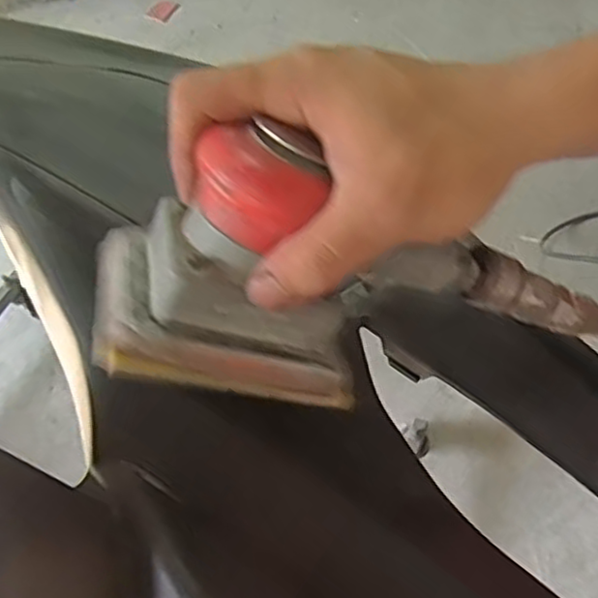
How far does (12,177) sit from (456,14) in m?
2.04

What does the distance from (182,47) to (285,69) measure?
6.837 feet

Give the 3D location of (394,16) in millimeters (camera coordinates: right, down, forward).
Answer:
(302, -885, 2146)

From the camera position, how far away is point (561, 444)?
0.41m

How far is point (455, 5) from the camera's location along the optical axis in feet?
6.83

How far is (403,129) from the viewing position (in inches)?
9.00

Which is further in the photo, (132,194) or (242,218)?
(132,194)

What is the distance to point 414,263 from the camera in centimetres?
27.2

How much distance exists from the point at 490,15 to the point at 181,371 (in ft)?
6.92

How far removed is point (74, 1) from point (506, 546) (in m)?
2.15

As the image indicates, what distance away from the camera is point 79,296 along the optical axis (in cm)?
28.5

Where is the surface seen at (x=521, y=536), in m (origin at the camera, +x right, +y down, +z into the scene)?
(0.413, 0.443, 1.228)

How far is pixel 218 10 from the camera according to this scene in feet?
7.39

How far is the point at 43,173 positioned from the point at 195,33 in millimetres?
2044

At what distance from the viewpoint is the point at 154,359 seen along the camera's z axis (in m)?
0.26

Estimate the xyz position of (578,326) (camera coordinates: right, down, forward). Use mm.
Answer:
(131, 13, 308)

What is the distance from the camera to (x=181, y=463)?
0.840 ft

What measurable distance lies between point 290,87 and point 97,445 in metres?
0.15

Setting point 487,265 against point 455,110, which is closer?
point 455,110

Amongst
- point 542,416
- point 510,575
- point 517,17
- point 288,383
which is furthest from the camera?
point 517,17

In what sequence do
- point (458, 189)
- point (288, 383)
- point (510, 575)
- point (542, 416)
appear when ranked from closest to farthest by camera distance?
1. point (458, 189)
2. point (288, 383)
3. point (510, 575)
4. point (542, 416)

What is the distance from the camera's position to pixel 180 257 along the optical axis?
9.93 inches

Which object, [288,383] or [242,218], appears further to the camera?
[288,383]
